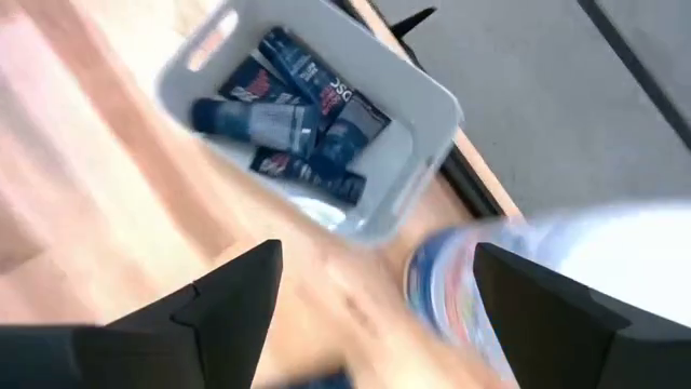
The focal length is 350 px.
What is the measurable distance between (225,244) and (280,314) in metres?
0.079

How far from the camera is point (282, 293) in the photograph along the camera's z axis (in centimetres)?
31.3

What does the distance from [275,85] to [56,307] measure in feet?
0.857

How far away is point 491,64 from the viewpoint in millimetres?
1242

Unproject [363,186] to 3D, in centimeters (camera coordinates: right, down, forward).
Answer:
(1.6, -0.9, 32.0)

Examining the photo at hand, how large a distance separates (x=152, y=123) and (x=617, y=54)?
1669mm

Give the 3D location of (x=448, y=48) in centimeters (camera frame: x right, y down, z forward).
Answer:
(36.2, -52.0, 122.1)

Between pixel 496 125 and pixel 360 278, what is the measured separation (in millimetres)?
1071

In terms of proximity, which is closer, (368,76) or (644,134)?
(368,76)

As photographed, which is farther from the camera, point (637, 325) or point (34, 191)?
point (34, 191)

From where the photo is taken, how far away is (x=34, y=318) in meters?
0.280

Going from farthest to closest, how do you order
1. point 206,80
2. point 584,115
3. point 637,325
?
point 584,115, point 206,80, point 637,325

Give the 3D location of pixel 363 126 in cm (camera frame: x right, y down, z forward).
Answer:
(1.6, -6.4, 32.2)

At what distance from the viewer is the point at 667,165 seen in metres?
1.315

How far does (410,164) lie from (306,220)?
0.361ft

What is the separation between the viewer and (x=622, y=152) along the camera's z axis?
1286mm

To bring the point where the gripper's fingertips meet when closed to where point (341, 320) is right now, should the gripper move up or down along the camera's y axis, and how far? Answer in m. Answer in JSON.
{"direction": "down", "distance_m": 0.094}

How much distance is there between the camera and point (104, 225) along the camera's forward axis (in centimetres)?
29.7

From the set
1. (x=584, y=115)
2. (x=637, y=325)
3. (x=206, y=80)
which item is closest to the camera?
(x=637, y=325)

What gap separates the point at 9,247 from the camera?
28.4 cm

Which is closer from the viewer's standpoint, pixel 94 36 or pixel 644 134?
pixel 94 36

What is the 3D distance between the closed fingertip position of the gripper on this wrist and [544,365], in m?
0.051

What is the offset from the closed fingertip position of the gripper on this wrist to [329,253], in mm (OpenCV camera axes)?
(-25, 34, 215)

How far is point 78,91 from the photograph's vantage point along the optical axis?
30.9 centimetres

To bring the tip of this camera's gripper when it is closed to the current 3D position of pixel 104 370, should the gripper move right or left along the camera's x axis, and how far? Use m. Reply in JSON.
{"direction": "left", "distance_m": 0.038}

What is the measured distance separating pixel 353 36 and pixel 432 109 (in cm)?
8.8

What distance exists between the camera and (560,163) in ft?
4.050
